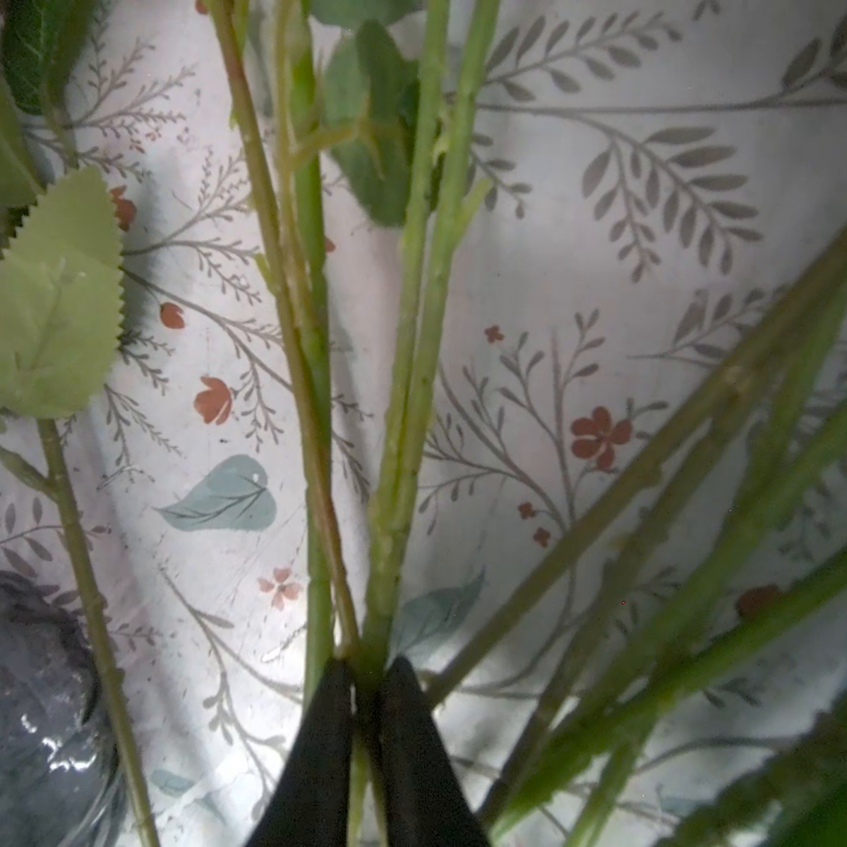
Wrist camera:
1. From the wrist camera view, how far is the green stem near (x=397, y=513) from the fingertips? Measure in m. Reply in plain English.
From the end effector fingertips to the green stem near (x=397, y=513) it is 0.036 m.
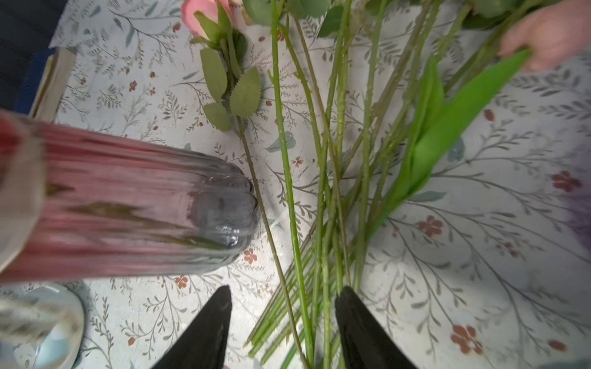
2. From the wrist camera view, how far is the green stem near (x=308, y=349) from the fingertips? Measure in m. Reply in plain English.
From the end effector fingertips to the green stem near (x=308, y=349) it is 0.109 m.
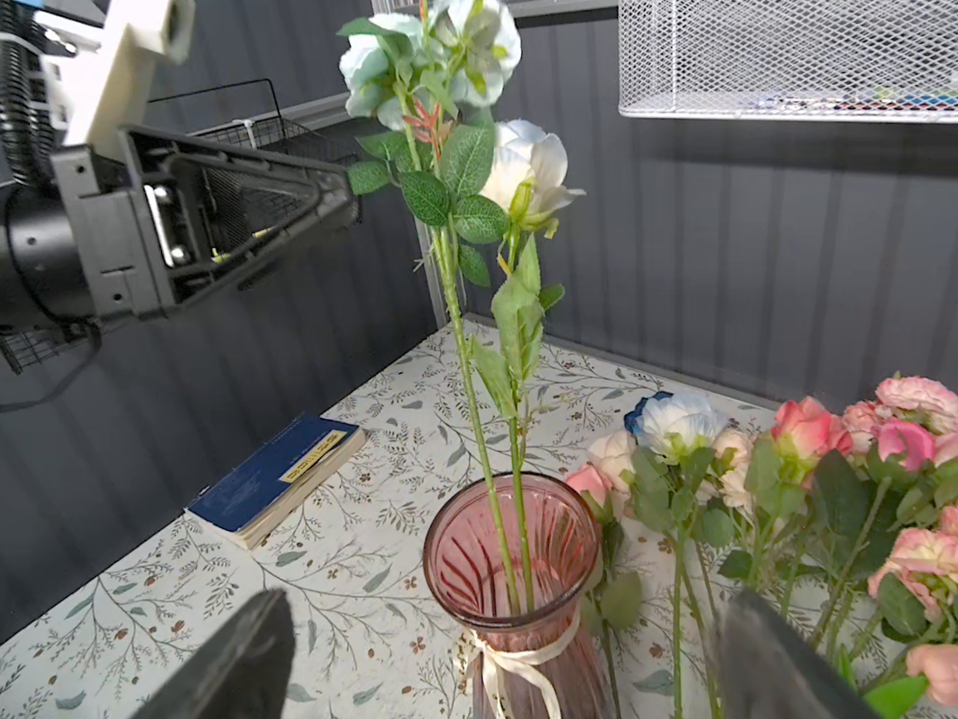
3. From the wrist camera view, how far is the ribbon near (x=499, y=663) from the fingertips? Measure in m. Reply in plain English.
From the end effector fingertips to the ribbon near (x=499, y=663) it is 0.248 m.
